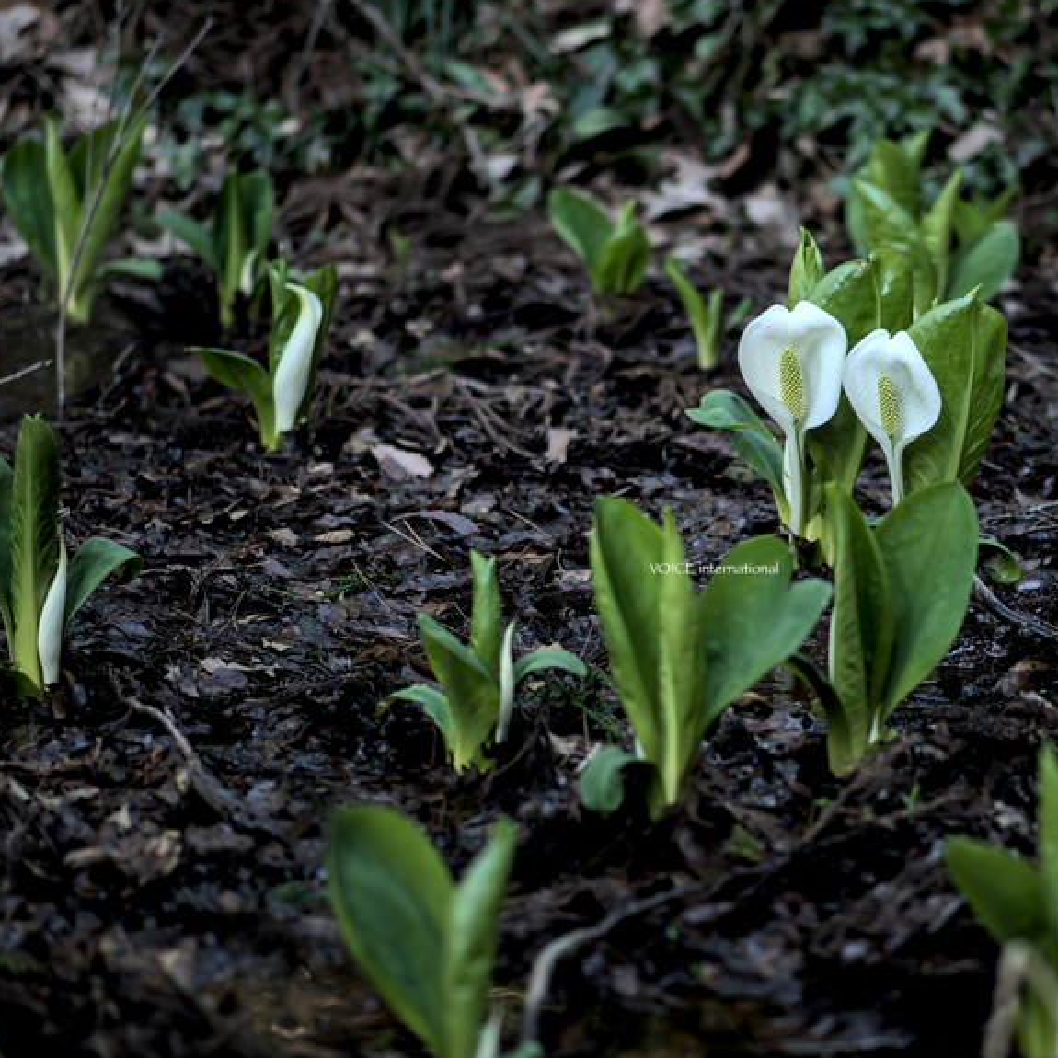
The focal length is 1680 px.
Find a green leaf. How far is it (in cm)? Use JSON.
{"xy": [650, 633], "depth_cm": 125.3}
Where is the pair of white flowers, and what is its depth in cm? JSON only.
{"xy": [817, 379], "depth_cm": 151.7}
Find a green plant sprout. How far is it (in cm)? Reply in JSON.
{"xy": [685, 637], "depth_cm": 121.2}
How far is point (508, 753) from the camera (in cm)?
138.6
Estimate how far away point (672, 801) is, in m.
1.28
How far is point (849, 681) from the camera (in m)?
1.32
